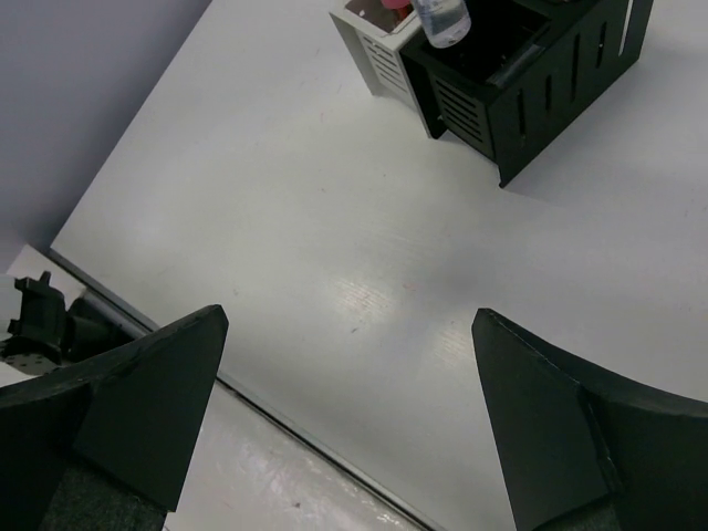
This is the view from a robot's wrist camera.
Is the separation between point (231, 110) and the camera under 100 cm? Yes
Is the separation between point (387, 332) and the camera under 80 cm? Yes
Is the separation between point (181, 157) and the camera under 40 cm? No
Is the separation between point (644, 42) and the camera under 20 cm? No
